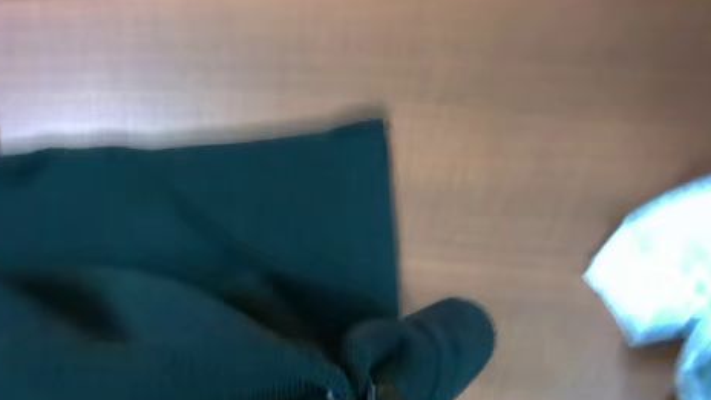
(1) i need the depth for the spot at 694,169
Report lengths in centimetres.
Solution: 35.5 centimetres
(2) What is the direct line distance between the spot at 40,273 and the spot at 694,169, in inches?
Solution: 20.1 inches
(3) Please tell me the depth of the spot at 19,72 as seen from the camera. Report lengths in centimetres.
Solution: 46.1 centimetres
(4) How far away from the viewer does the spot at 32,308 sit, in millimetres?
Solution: 386 millimetres
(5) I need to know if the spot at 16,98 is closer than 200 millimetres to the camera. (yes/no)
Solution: no
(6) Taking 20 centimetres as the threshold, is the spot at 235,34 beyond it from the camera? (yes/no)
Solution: yes
